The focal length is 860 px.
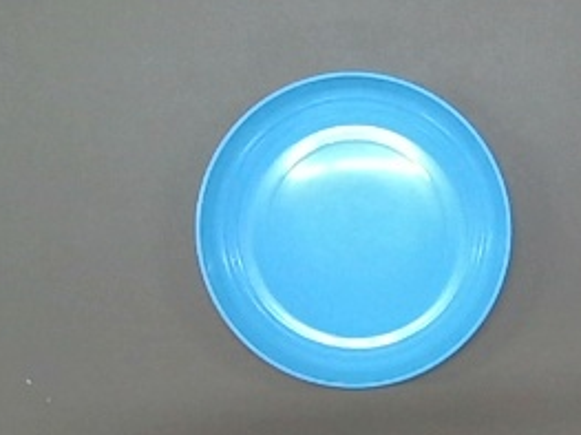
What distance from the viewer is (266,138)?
557 mm

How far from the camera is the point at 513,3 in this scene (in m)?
0.55

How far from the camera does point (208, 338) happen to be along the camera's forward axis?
22.64 inches

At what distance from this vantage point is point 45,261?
0.59 m

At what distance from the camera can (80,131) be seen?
584mm

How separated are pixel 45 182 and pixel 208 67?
13.1 cm

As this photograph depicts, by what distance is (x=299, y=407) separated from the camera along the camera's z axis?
56.8 centimetres

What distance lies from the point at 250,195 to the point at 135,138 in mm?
86

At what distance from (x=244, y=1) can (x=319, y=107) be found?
0.279ft

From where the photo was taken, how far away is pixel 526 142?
551 mm

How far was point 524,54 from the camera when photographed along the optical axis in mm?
551

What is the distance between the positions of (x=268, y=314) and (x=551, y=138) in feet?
0.71

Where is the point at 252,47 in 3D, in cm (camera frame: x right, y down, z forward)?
(-2.2, -10.8, 57.1)

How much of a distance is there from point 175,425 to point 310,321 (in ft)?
0.38

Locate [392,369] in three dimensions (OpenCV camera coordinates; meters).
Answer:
(0.066, 0.098, 0.543)

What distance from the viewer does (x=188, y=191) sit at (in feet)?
1.89

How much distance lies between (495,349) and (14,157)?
340 millimetres

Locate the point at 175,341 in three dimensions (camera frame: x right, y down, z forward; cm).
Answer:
(-7.5, 8.3, 57.8)
